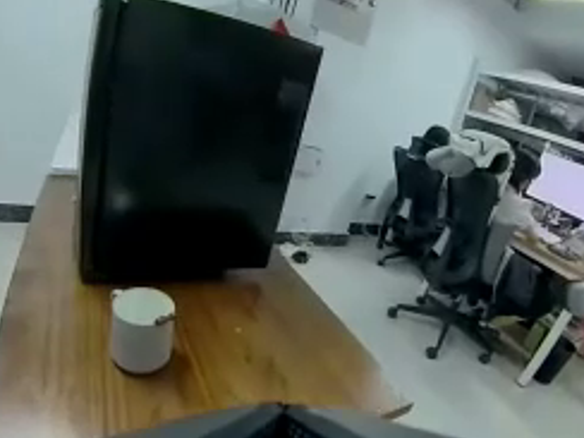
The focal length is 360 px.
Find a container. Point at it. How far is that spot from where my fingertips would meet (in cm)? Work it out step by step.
Where the fingertips would meet: pixel (294, 398), depth ≈ 11.0 cm
Container: pixel (144, 329), depth ≈ 42.6 cm
Ahead = object depth − fingertip depth = 42.6 − 11.0 = 31.6 cm
Right of the fingertips ≈ -16.2 cm
Down from the fingertips ≈ 6.7 cm
Total distance = √(ahead² + right² + down²) = √(31.6² + (-16.2)² + 6.7²) = 36.1 cm
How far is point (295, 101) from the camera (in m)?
0.63
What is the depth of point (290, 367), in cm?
54.9
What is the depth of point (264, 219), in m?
0.72
